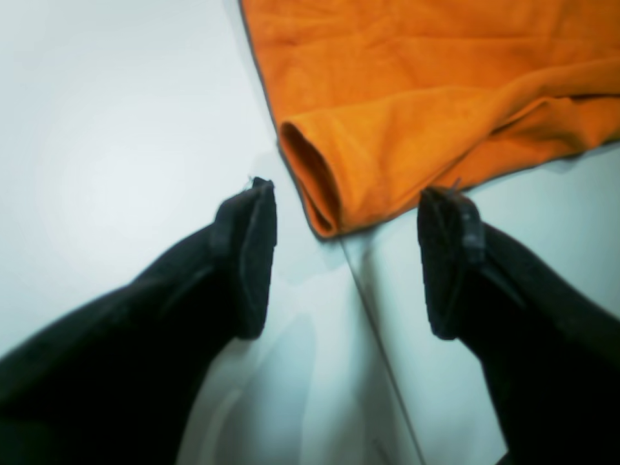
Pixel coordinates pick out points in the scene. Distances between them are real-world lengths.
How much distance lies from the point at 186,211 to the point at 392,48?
5.73 inches

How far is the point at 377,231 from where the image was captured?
0.596ft

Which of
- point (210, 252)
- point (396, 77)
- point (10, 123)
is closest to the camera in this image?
point (210, 252)

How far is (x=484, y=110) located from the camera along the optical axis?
0.643 feet

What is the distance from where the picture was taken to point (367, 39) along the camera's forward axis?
193 millimetres

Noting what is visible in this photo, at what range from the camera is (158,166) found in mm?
152

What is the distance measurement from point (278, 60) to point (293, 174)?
0.180ft

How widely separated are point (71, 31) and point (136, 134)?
0.146 ft

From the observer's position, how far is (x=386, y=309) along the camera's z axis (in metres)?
0.179

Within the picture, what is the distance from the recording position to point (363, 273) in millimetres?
177

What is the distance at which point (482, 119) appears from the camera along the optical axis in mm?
194

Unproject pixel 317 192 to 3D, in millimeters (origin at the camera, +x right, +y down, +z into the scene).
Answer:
(4, -19, 165)

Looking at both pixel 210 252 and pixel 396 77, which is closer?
pixel 210 252

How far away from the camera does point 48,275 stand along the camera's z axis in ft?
0.444

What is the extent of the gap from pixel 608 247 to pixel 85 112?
34.5 centimetres

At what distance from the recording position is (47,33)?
14.4 centimetres

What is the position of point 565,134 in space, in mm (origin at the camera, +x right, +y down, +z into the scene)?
(183, -70, 231)

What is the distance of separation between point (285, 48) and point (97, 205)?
109 mm

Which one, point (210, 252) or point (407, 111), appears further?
point (407, 111)

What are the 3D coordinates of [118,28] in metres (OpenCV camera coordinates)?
(-0.077, -0.083, 0.152)

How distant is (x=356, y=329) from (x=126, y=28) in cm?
16.5

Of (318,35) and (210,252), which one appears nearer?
(210,252)

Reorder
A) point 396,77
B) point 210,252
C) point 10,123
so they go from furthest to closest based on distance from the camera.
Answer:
1. point 396,77
2. point 10,123
3. point 210,252
